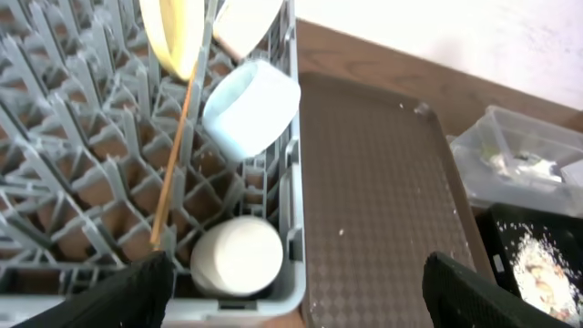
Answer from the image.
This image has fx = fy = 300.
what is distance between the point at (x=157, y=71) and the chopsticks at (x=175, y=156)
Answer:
Straight line: 0.127 m.
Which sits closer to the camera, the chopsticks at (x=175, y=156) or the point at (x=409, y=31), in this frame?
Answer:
The chopsticks at (x=175, y=156), I think.
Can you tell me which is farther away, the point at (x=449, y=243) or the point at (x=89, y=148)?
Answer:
The point at (x=449, y=243), I'd say.
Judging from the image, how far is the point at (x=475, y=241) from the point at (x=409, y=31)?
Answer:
roughly 0.430 m
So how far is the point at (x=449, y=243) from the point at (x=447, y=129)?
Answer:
My estimate is 0.242 m.
